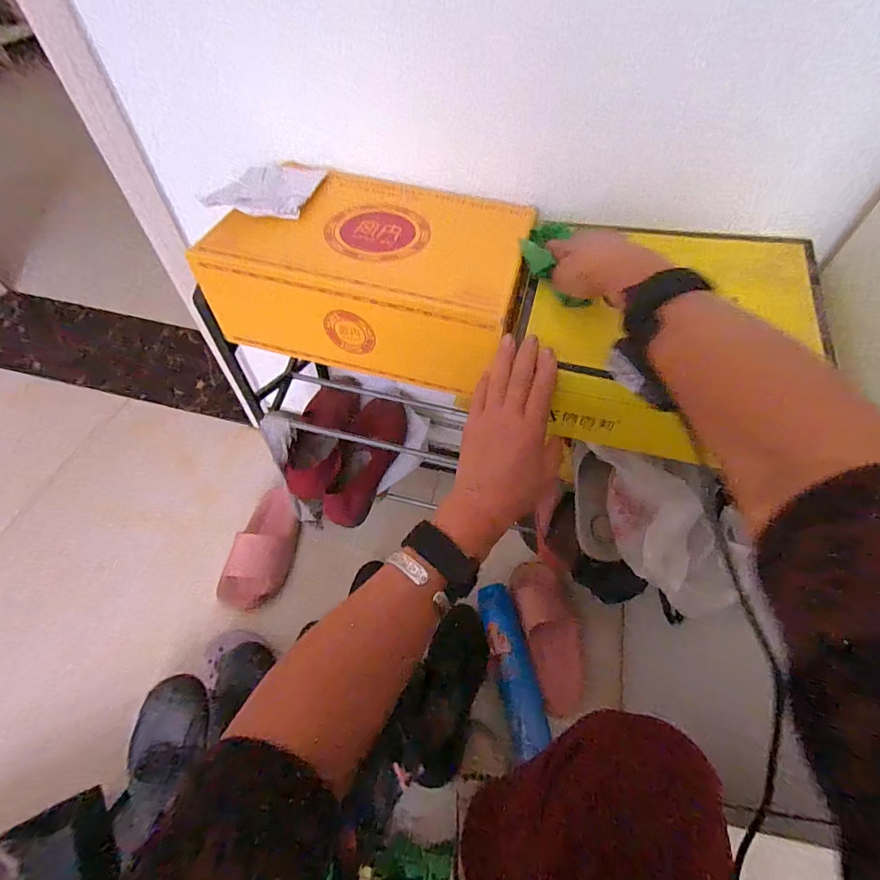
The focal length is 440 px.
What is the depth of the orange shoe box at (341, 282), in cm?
50.0
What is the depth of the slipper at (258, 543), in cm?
85.7
